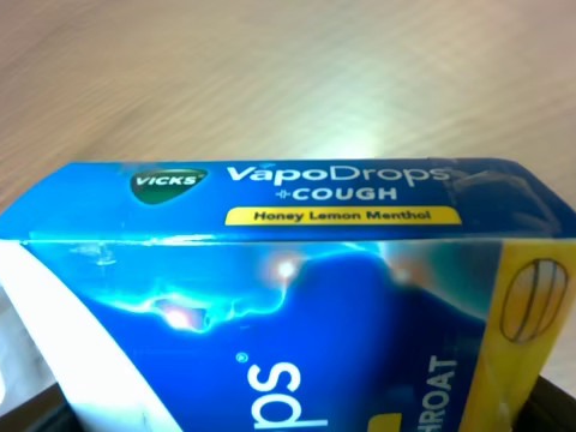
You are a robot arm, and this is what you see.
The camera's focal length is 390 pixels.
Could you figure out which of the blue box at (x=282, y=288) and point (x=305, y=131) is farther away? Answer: point (x=305, y=131)
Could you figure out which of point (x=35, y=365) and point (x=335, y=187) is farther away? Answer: point (x=35, y=365)
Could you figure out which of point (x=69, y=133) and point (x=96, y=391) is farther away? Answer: point (x=69, y=133)
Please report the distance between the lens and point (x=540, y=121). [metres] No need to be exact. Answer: 0.26
